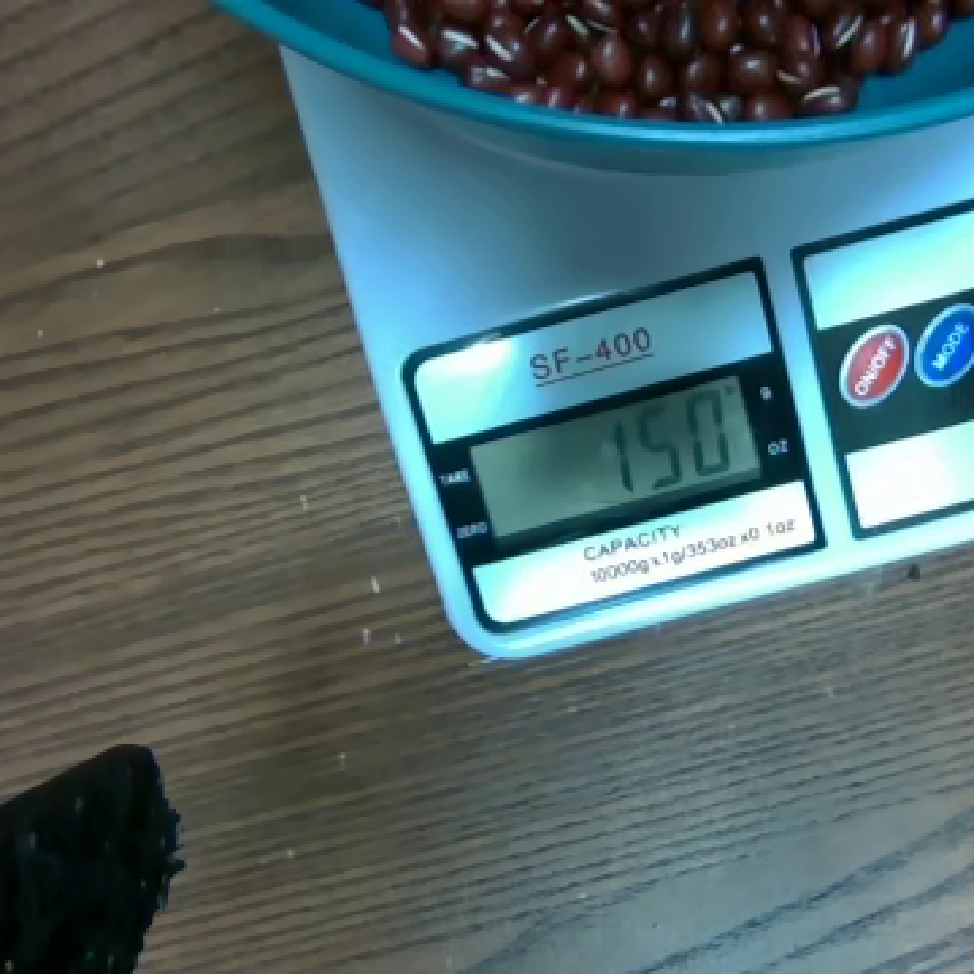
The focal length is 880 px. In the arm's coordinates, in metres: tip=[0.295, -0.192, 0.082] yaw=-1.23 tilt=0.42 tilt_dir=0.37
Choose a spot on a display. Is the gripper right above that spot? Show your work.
Display: pixel (661, 447)
Spot straight below the gripper: (599, 648)
Offset right in the image ≈ 0.011 m
Offset up in the image ≈ 0.040 m
Image right, in the arm's axes = (cos(yaw), sin(yaw)) = (cos(-1.23), sin(-1.23)) = (0.334, -0.942)
Image up, in the arm's axes = (-sin(yaw), cos(yaw)) = (0.942, 0.334)
Move = offset right * image right + offset up * image up = 0.011 * (0.334, -0.942) + 0.040 * (0.942, 0.334) = (0.041, 0.003) m
New position = tip + move = (0.295, -0.192) + (0.041, 0.003) = (0.336, -0.189) m
Length of the move = sqrt(0.041^2 + 0.003^2) = 0.041 m
Lined up (within 0.02 m)? 0.041 >= 0.02, so no
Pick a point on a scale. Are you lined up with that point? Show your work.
Scale: pixel (756, 380)
Spot straight below the gripper: (599, 648)
Offset right in the image ≈ 0.028 m
Offset up in the image ≈ 0.053 m
Image right, in the arm's axes = (cos(yaw), sin(yaw)) = (cos(-1.23), sin(-1.23)) = (0.334, -0.942)
Image up, in the arm's axes = (-sin(yaw), cos(yaw)) = (0.942, 0.334)
Move = offset right * image right + offset up * image up = 0.028 * (0.334, -0.942) + 0.053 * (0.942, 0.334) = (0.059, -0.009) m
New position = tip + move = (0.295, -0.192) + (0.059, -0.009) = (0.354, -0.201) m
Length of the move = sqrt(0.059^2 + (-0.009)^2) = 0.060 m
Lined up (within 0.02 m)? 0.060 >= 0.02, so no
